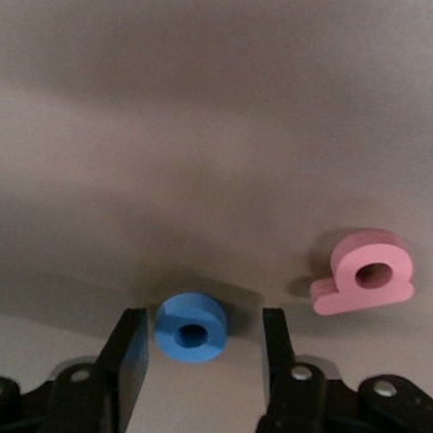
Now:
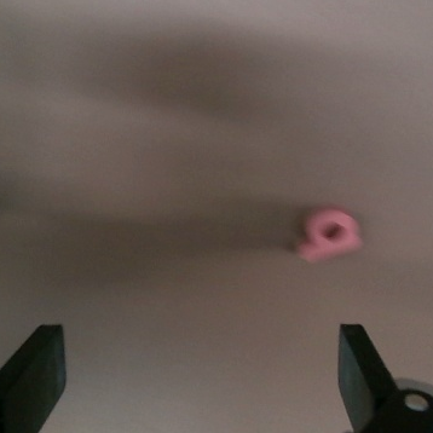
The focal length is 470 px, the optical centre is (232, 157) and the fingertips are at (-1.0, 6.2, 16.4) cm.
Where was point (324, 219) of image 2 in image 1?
[365, 251]
